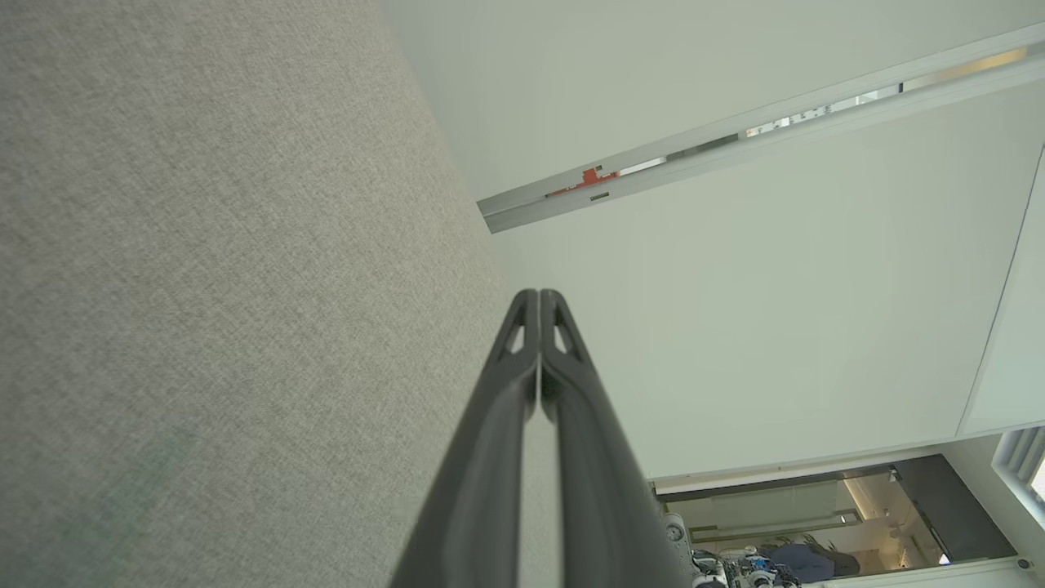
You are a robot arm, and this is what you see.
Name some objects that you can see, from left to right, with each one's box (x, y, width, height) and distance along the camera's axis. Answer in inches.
gray fabric partition panel: [0, 0, 509, 587], 6.8 in
white cabinet: [382, 0, 663, 199], 26.4 in
white cabinet: [494, 82, 551, 396], 32.2 in

